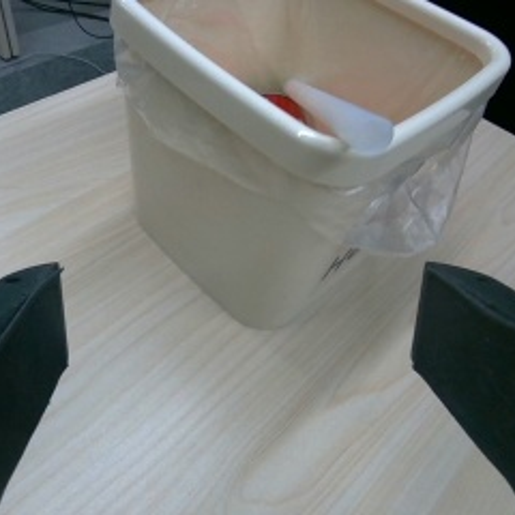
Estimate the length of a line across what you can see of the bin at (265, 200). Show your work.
Physical span ≈ 18.2 cm
Opposite edges: (131, 164), (462, 164)
Span in pixels = 462 − 131 = 331 px
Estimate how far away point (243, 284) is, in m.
0.264
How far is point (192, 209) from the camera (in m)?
0.259
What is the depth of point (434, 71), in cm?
26.7
